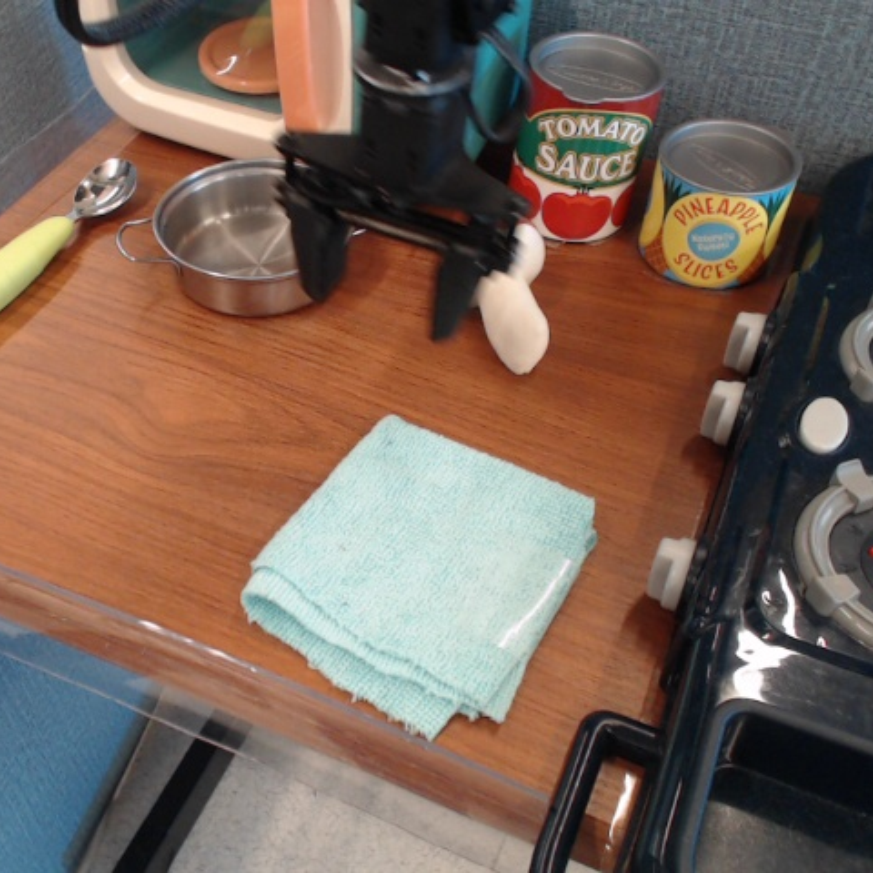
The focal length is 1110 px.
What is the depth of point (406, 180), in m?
0.402
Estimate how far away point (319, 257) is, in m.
0.444
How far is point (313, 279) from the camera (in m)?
0.455
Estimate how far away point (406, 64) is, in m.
0.370
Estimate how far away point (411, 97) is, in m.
0.370
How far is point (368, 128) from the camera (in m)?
0.394
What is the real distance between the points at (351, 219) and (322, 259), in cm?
2.3
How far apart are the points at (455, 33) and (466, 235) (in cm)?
7.5
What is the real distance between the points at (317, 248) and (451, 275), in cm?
5.8
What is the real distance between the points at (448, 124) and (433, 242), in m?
0.045
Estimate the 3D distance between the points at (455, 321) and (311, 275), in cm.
6.4
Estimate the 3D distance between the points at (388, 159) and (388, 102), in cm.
2.2
